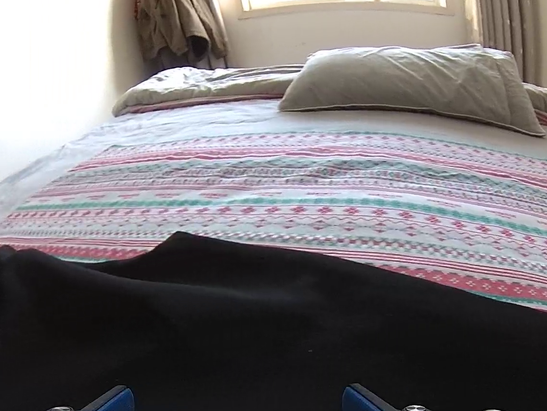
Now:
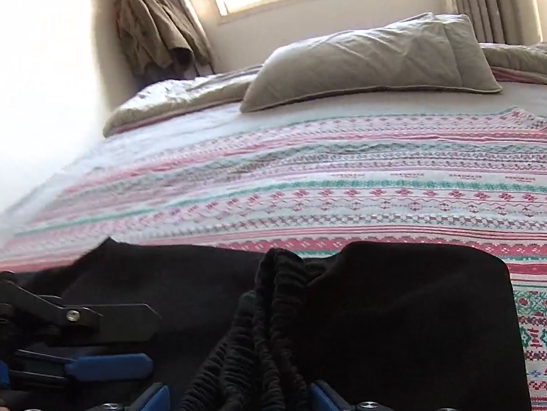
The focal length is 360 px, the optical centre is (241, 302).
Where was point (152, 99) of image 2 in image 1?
[171, 83]
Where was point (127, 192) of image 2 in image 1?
[169, 177]
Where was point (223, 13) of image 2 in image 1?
[245, 8]
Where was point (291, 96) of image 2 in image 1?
[337, 102]
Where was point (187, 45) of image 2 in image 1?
[205, 35]
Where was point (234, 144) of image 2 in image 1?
[290, 143]
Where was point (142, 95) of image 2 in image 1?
[159, 78]
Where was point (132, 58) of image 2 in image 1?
[146, 40]
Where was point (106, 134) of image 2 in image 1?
[117, 113]
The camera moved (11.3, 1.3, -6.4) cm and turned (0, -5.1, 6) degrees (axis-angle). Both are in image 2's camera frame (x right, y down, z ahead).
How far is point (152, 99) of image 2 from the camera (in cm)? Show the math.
In image 1: (171, 83)
Lens distortion: too large to triangulate
Depth by eye ≈ 127.3 cm
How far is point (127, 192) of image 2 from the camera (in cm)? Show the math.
In image 1: (169, 177)
Lens distortion: too large to triangulate
Depth by eye ≈ 56.8 cm
